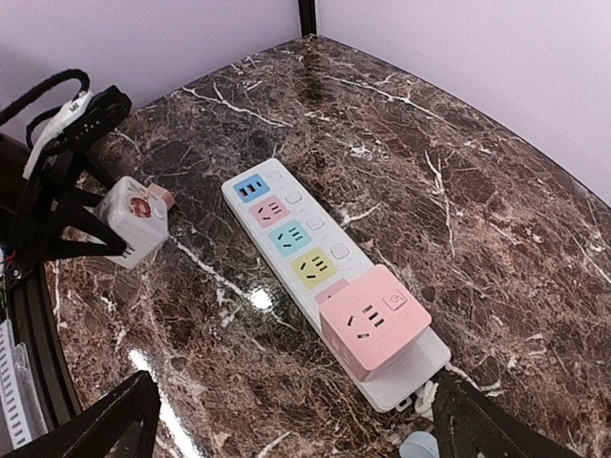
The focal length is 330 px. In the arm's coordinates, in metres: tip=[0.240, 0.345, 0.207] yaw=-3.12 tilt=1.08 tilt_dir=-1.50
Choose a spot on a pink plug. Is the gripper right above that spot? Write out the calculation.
Pink plug: at (372, 319)
Spot straight below the gripper: (317, 423)
Gap right in the picture ≈ 0.041 m
Gap up in the picture ≈ 0.063 m
Picture right, in the arm's axes = (cos(yaw), sin(yaw)) = (cos(-3.12), sin(-3.12)) = (-1.000, -0.022)
Picture up, in the arm's axes = (-sin(yaw), cos(yaw)) = (0.022, -1.000)
Move = gap right × picture right + gap up × picture up = 0.041 × (-1.000, -0.022) + 0.063 × (0.022, -1.000) = (-0.040, -0.064) m
Goal = tip + move = (0.240, 0.345) + (-0.040, -0.064) = (0.200, 0.281) m
Distance to move = √((-0.040)² + (-0.064)²) = 0.075 m
Lined up (within 0.02 m)? 0.075 ≥ 0.02, so no
